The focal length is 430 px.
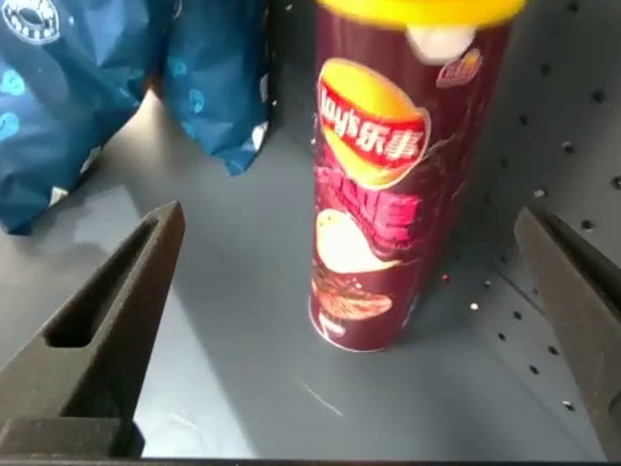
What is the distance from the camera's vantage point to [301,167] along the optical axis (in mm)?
397

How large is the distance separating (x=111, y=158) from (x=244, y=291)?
0.182m

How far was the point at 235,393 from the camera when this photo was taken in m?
0.270

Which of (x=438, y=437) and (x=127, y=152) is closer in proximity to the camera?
(x=438, y=437)

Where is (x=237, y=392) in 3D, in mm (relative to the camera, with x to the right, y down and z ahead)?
(-45, 99, 271)

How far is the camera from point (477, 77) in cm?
15.5

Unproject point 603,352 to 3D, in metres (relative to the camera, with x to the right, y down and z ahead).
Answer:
(0.058, 0.024, 0.083)

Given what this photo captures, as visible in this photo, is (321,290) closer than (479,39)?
No

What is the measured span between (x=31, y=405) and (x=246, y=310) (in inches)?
9.53

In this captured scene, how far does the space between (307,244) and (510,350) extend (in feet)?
0.534

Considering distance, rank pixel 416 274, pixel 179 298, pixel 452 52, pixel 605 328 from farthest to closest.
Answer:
pixel 179 298 > pixel 416 274 > pixel 452 52 > pixel 605 328

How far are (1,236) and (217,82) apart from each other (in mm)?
202

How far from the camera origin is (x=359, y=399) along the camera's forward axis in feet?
0.887

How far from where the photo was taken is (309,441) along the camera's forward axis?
253mm

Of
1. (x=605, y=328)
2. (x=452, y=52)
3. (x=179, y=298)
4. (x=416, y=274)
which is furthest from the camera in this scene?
(x=179, y=298)

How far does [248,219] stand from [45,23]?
7.50 inches

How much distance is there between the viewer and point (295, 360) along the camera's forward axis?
11.21 inches

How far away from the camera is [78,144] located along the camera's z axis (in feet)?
1.065

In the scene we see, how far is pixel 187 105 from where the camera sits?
14.03 inches

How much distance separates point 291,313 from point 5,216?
0.720 ft

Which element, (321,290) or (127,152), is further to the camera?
(127,152)

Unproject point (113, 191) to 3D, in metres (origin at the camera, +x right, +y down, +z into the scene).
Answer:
(-0.162, -0.035, 0.364)

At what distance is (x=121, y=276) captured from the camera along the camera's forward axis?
96 mm
